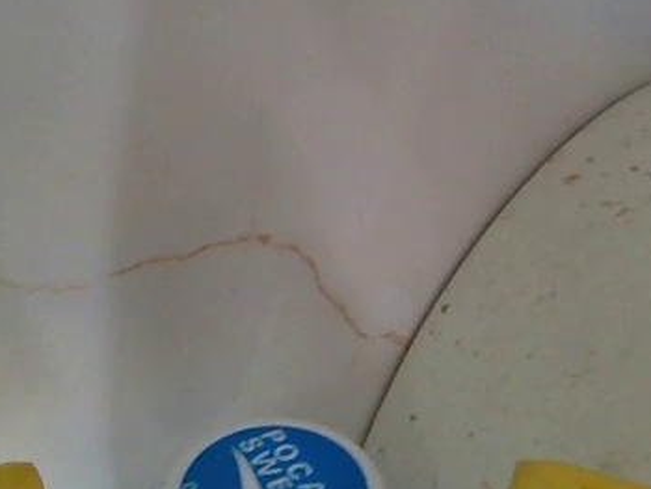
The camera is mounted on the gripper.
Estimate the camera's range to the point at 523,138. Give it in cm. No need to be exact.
16
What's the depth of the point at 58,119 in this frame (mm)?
89
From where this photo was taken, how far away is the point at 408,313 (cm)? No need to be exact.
15
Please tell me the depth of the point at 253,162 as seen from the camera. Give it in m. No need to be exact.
0.11
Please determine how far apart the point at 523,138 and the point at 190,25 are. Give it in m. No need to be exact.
0.08
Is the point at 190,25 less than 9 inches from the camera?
Yep.
